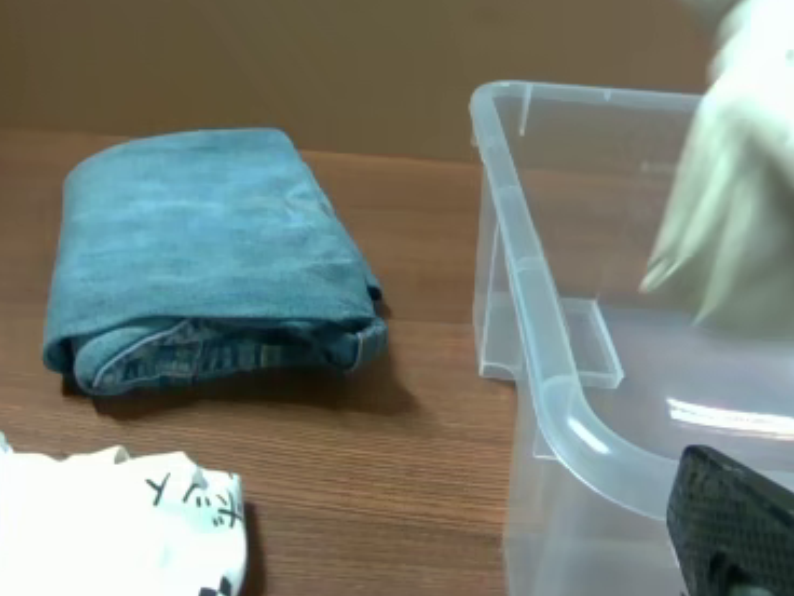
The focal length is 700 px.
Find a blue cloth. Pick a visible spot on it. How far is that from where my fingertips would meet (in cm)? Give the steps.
Where the fingertips would meet: pixel (332, 481), depth ≈ 9.5 cm
Blue cloth: pixel (214, 281), depth ≈ 35.3 cm
Forward = object depth - fingertip depth = 35.3 - 9.5 = 25.8 cm
Right of the fingertips ≈ -6.2 cm
Down from the fingertips ≈ -0.9 cm
Total distance = sqrt(forward^2 + right^2 + down^2) = sqrt(25.8^2 + (-6.2)^2 + (-0.9)^2) = 26.5 cm
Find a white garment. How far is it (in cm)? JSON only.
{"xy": [117, 543], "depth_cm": 24.3}
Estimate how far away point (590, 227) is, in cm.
40.4
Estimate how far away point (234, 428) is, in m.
0.331
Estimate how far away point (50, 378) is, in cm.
35.5
